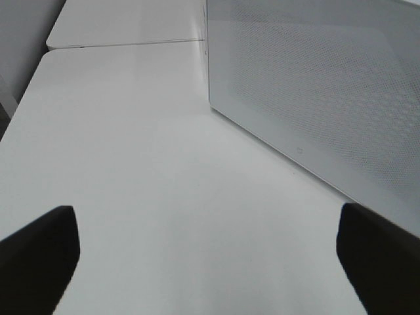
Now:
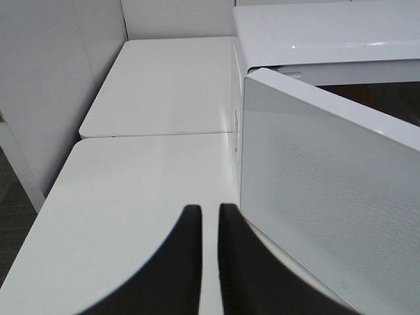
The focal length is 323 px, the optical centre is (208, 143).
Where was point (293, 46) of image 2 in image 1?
out of view
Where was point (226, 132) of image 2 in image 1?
[196, 40]
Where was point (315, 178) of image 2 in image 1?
[273, 45]
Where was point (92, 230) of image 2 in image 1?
[68, 127]
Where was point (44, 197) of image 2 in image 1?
[17, 104]
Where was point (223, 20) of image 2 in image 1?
out of view
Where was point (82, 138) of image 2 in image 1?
[50, 49]
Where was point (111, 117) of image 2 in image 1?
[79, 29]
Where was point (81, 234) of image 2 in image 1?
[56, 131]
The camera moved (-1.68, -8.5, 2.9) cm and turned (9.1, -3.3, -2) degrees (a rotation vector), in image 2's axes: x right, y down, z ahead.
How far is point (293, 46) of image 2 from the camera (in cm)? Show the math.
Match in image 1: out of view, so can't triangulate
Depth by eye ≈ 38.8 cm
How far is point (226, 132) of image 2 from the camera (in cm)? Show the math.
Match in image 1: (196, 40)
Lens distortion: small
With the camera's turn undone = (196, 40) rotated by (-9.1, 3.3, 2) degrees = (217, 94)
Shift in y = 94 - 132 = -38 px
Pixels from centre = 94 - 143 = -49 px
Depth = (focal length · move down - pixels from centre · move ahead) / shift = (323 · (-8.5) - (-49) · 2.9) / (-38) = (-2745.5 - (-142.1)) / (-38) = -2603.4 / (-38) = 68.5 cm
